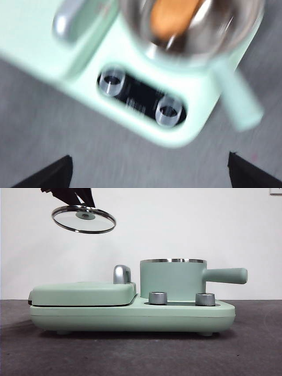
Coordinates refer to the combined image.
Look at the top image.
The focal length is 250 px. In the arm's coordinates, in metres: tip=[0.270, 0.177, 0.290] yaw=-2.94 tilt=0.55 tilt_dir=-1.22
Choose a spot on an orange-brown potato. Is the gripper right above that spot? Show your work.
Orange-brown potato: pixel (178, 1)
Going straight down, the gripper lands at: (164, 151)
Offset right in the image ≈ 0.019 m
Offset up in the image ≈ 0.166 m
Image right, in the arm's axes = (cos(yaw), sin(yaw)) = (cos(-2.94), sin(-2.94)) = (-0.980, -0.200)
Image up, in the arm's axes = (-sin(yaw), cos(yaw)) = (0.200, -0.980)
Move = offset right × image right + offset up × image up = 0.019 × (-0.980, -0.200) + 0.166 × (0.200, -0.980) = (0.015, -0.166) m
Goal = tip + move = (0.270, 0.177) + (0.015, -0.166) = (0.285, 0.011) m
Length of the move = √(0.015² + (-0.166)²) = 0.167 m
Lined up (within 0.02 m)? 0.167 ≥ 0.02, so no
